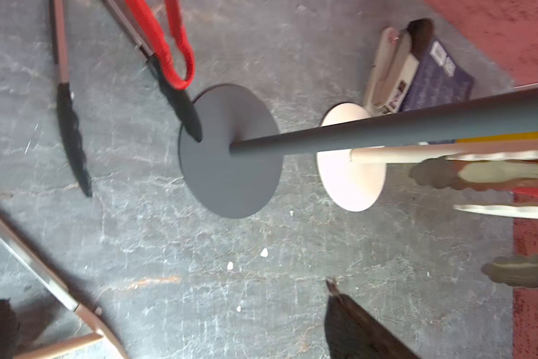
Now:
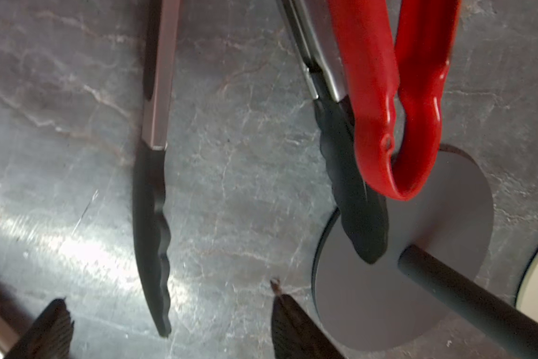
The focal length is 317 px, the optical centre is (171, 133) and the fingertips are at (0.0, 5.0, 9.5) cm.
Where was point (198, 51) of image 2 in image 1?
[80, 47]
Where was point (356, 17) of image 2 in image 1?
[140, 12]
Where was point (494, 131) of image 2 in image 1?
[256, 75]
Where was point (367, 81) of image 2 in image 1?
[154, 37]
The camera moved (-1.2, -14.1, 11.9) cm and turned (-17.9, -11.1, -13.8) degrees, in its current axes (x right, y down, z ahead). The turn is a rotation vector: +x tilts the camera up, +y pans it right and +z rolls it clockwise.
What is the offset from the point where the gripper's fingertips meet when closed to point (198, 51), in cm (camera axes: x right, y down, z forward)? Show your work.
Same point in image 1: (80, 47)
Lens distortion: small
Without the rotation = (80, 47) rotated by (17.9, 11.1, 13.8) degrees = (173, -83)
Parallax in y = -83 - 51 = -134 px
Pixels from centre = -83 - 133 = -216 px
Depth = (focal length · move down - pixels from centre · move ahead) / parallax = (317 · (-14.1) - (-216) · 11.9) / (-134) = (-4469.7 - (-2570.4)) / (-134) = -1899.3 / (-134) = 14.2 cm
Right of the camera ≈ 1.2 cm
Down from the camera ≈ -3.4 cm
From the fingertips = (right, down, depth) - fingertips = (1.2, -3.4, 14.2) - (0.0, 5.0, 9.5) = (1.2, -8.4, 4.7) cm
Is that point where the fingertips would close? no
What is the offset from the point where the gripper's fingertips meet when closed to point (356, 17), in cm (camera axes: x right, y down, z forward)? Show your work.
Same point in image 1: (140, 12)
Lens distortion: small, but non-square pixels can throw off triangulation
Estimated depth ≈ 11.9 cm
Right of the camera ≈ 7.0 cm
Down from the camera ≈ -4.1 cm
From the fingertips = (right, down, depth) - fingertips = (7.0, -4.1, 11.9) - (0.0, 5.0, 9.5) = (7.0, -9.1, 2.4) cm
Is that point where the fingertips would close? no
